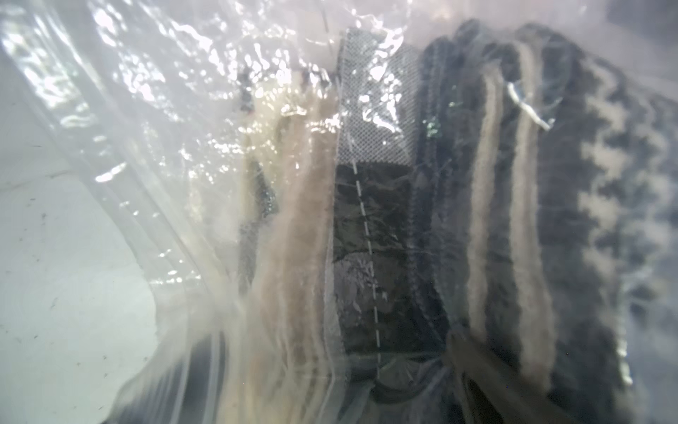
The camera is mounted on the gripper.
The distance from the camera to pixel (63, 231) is 7 in.
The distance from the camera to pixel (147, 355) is 7 in.
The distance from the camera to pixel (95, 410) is 6 in.
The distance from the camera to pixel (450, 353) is 4 in.
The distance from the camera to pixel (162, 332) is 7 in.
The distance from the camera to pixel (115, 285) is 7 in.
